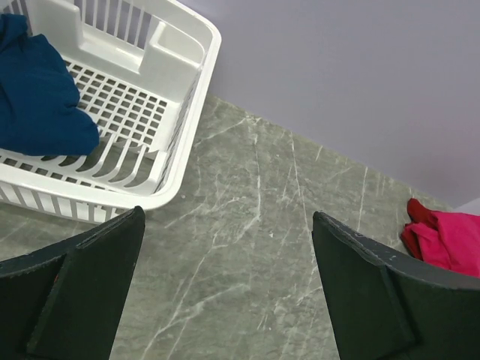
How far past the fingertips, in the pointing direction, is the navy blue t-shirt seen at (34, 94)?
249 mm
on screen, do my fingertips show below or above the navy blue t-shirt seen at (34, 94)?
Below
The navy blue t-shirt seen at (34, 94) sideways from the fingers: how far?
Left 268 mm
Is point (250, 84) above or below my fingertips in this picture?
Above
